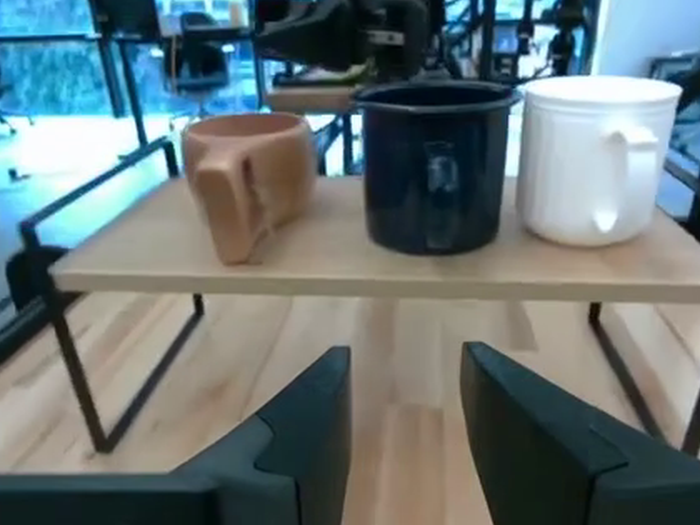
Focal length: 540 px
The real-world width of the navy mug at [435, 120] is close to 3 inches.
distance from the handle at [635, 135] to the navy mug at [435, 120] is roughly 4 inches
